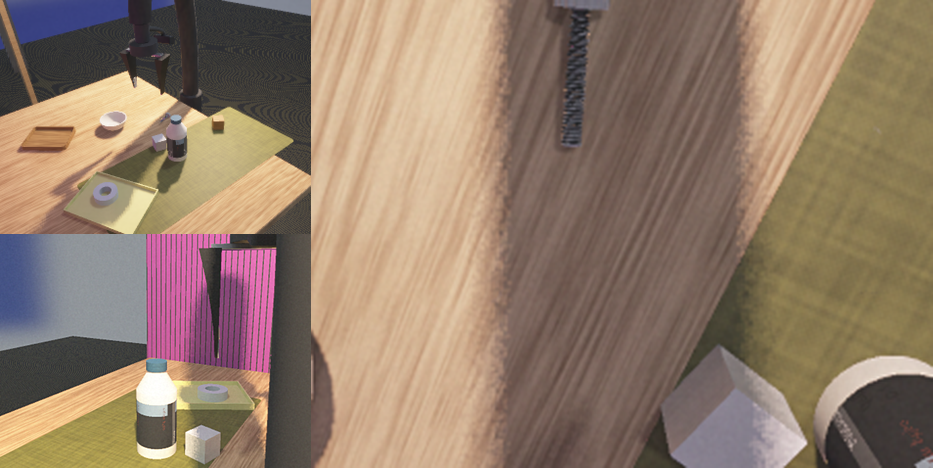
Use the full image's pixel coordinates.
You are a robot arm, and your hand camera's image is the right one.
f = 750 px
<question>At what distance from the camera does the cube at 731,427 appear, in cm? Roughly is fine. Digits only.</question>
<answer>28</answer>
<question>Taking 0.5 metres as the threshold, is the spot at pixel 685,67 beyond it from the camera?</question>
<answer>No.</answer>
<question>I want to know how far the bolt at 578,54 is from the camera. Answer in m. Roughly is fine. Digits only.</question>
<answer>0.26</answer>
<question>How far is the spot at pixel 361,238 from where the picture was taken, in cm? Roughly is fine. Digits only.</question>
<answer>29</answer>
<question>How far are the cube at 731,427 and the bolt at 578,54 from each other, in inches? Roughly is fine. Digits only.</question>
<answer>6</answer>
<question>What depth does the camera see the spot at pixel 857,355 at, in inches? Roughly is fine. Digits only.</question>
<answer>12</answer>
